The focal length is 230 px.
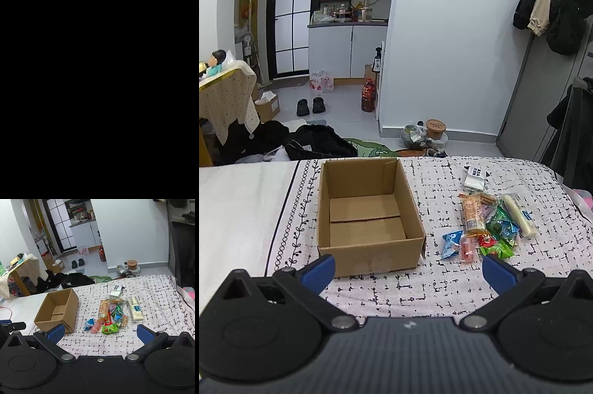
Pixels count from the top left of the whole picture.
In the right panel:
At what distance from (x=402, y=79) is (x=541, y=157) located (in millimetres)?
1020

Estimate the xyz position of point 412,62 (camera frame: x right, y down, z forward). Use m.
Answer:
(0.091, -0.856, 1.249)

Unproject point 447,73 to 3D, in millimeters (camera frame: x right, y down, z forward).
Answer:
(325, -819, 1302)

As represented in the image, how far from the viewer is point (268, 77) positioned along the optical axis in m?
2.46

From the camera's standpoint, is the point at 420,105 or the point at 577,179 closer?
the point at 577,179

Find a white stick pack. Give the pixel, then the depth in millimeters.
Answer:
[522,216], 449 millimeters

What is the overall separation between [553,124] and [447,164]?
579 mm

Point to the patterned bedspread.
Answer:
(472, 287)

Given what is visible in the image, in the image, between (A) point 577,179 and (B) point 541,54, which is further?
(B) point 541,54

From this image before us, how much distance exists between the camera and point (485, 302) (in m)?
0.34

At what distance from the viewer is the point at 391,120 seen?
1.54 meters

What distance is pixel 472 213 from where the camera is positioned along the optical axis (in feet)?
1.44

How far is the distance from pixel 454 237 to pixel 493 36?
1.41m

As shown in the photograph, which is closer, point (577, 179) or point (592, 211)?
point (592, 211)

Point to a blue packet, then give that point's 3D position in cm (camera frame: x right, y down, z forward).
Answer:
[451,242], at (10.1, 8.4, 39.7)

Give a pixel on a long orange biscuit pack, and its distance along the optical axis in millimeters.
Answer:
(472, 216), 434 millimeters

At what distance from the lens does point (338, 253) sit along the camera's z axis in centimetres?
29.9

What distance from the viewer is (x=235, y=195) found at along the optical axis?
469mm

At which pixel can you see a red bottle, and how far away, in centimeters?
[368,94], 171.4 centimeters

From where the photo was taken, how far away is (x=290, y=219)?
1.441ft

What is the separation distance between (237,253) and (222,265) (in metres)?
0.04

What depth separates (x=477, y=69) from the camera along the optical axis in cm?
127.1
